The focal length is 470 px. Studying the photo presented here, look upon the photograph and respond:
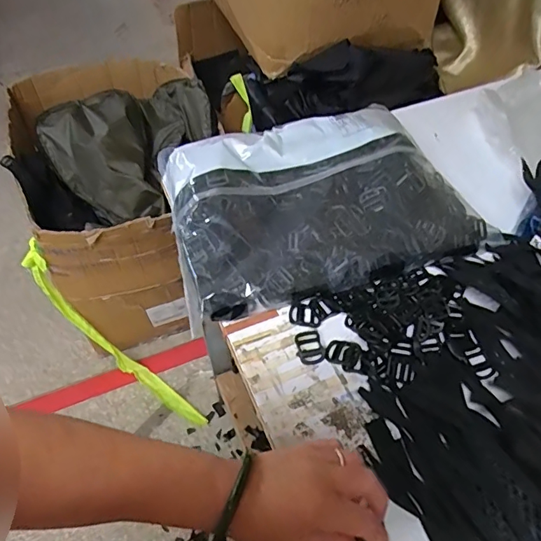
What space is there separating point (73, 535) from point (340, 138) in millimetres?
1052

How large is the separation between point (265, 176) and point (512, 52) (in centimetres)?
69.4

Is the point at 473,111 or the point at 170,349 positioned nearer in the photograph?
the point at 473,111

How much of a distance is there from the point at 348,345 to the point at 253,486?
0.624ft

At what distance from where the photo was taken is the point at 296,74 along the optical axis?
95.1 centimetres

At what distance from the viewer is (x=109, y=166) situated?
3.354 ft

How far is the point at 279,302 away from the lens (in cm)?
51.8

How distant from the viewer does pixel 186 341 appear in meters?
1.356

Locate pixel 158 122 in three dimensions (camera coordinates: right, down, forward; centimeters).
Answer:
(-27.0, -35.7, 113.6)

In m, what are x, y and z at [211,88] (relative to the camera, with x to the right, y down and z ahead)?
(-0.183, -0.565, 1.463)

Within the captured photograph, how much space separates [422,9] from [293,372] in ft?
2.800

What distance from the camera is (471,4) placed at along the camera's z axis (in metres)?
1.063

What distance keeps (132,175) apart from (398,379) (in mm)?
764

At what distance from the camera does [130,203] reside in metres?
1.029

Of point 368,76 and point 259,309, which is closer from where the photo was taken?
point 259,309

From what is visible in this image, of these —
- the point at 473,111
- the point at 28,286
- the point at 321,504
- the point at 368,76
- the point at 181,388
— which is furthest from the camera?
the point at 28,286

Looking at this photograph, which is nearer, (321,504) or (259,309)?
(321,504)

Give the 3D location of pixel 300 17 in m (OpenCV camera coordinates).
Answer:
(0.056, -0.482, 0.897)

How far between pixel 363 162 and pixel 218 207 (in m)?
0.189

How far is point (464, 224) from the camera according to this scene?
0.549m

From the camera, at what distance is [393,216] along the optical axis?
55.8 centimetres

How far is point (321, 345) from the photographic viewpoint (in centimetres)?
50.2

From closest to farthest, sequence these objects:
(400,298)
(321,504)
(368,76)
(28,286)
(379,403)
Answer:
(321,504), (379,403), (400,298), (368,76), (28,286)
